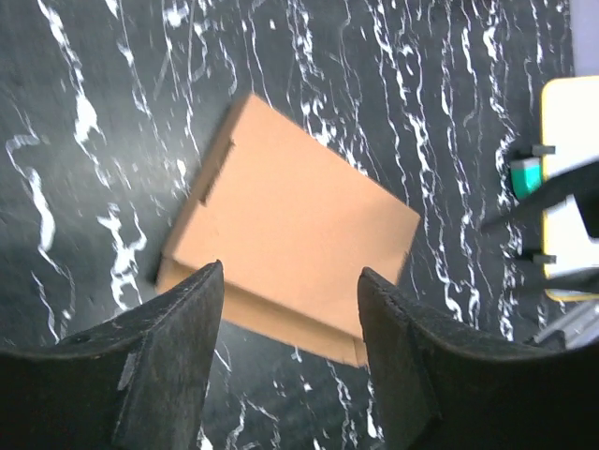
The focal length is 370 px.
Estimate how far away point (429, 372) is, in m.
0.069
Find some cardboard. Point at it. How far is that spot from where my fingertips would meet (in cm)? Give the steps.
Where the fingertips would meet: at (288, 274), depth ≈ 14.9 cm
Cardboard: at (294, 222), depth ≈ 28.2 cm
Forward = object depth - fingertip depth = 28.2 - 14.9 = 13.3 cm
Right of the fingertips ≈ 0.3 cm
Down from the fingertips ≈ -2.3 cm
Straight-line distance = √(forward² + right² + down²) = √(13.3² + 0.3² + (-2.3)²) = 13.5 cm
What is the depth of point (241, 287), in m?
0.261
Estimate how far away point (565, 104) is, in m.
0.481
